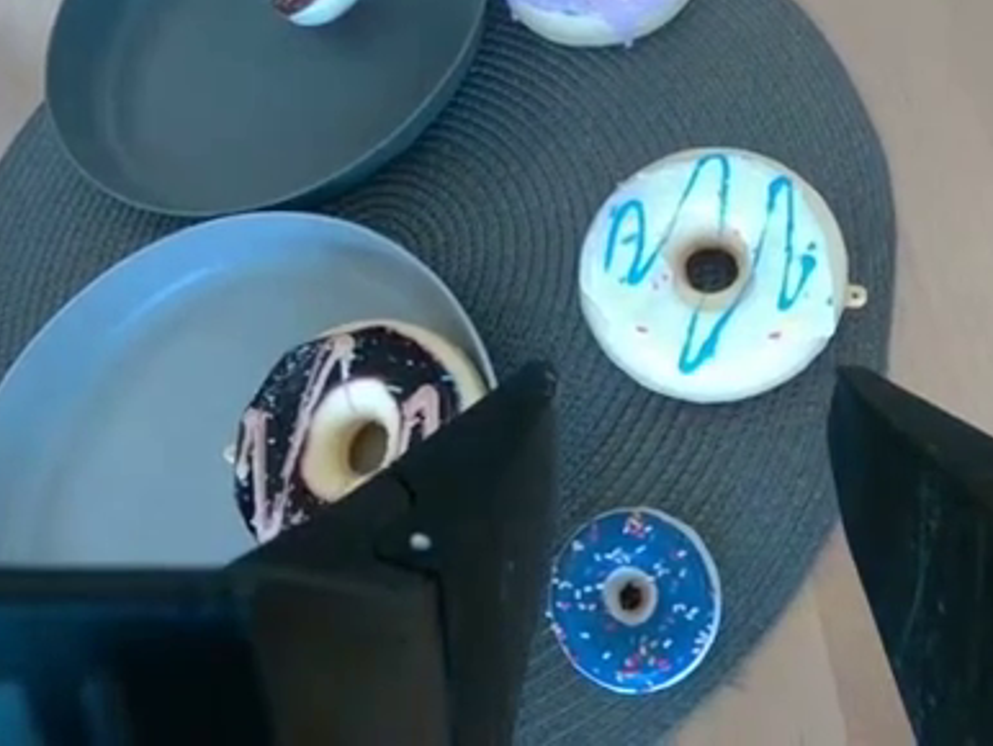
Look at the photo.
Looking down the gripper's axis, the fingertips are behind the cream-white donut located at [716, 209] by 15.7 cm.
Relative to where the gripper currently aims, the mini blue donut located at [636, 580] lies 0.7 cm to the left and 10.5 cm down.
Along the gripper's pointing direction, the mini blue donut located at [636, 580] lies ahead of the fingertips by 9.6 cm.
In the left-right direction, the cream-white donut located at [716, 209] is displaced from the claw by 1.8 cm to the right.
